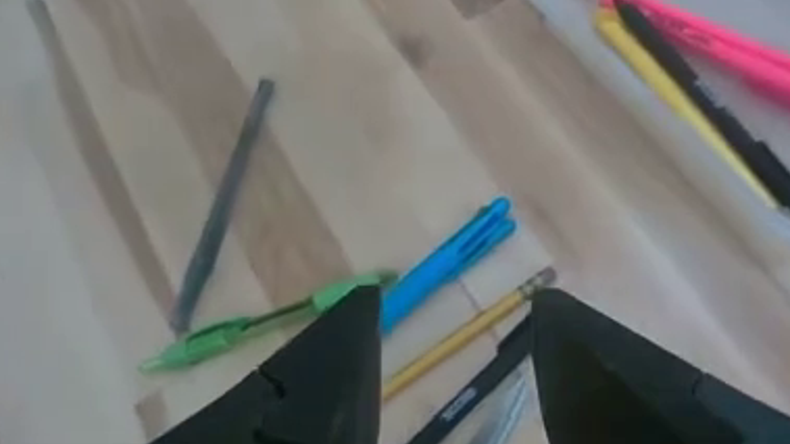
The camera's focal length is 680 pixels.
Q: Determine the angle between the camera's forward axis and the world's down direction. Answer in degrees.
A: ~21°.
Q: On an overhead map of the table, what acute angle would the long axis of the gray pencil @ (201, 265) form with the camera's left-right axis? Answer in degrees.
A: ~75°.
